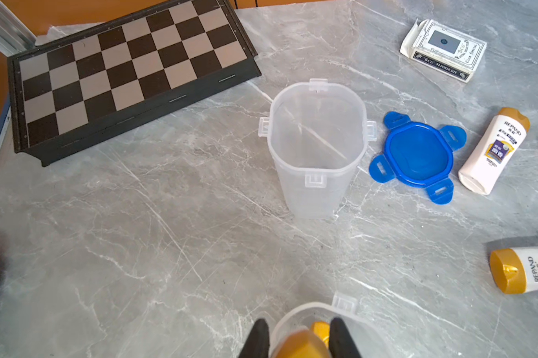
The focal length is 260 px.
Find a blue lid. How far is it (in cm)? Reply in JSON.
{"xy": [414, 160], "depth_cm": 33.4}
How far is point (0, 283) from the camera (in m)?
0.296
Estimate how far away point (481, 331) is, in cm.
27.0
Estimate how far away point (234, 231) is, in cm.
31.2
